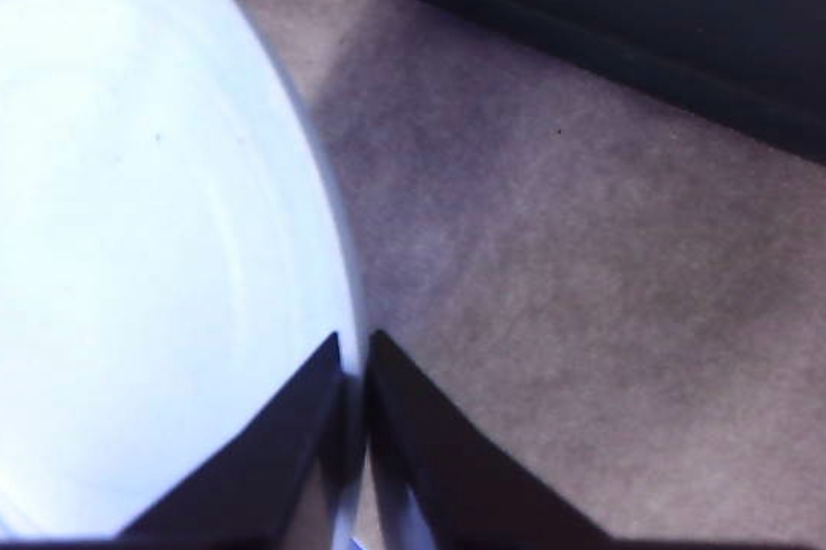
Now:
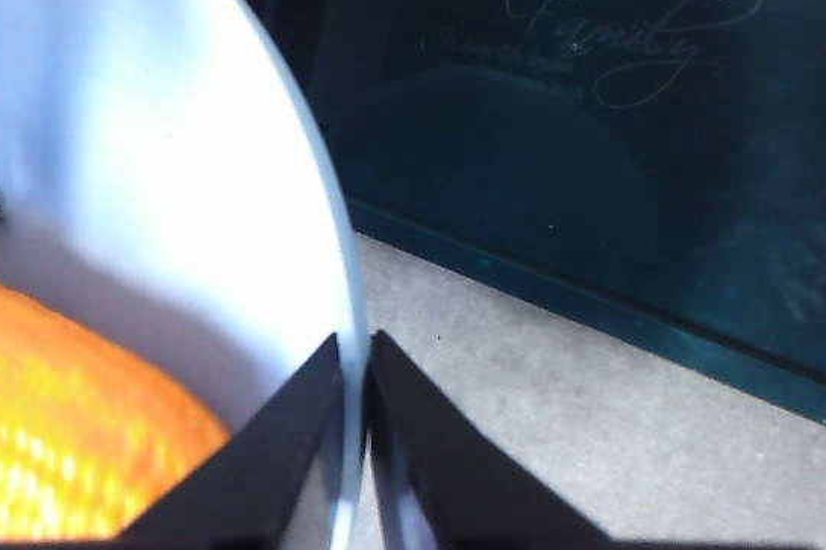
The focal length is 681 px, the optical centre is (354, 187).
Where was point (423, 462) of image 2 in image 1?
on the gripper
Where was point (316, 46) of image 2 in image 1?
out of view
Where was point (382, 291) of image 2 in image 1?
[509, 90]
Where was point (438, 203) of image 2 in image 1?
[588, 9]
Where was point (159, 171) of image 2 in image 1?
out of view
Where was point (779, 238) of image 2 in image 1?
out of view
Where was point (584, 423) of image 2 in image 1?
[693, 210]
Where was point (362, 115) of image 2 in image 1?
out of view
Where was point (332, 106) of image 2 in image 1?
out of view
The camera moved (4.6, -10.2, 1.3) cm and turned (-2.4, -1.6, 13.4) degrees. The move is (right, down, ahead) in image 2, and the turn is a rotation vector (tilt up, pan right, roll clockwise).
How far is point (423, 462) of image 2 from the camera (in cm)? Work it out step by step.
In image 1: it moves with the camera, so can't triangulate
Depth by eye ~ 7.7 cm
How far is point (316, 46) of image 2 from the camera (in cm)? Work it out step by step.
In image 1: out of view, so can't triangulate
Depth by eye ~ 26.5 cm
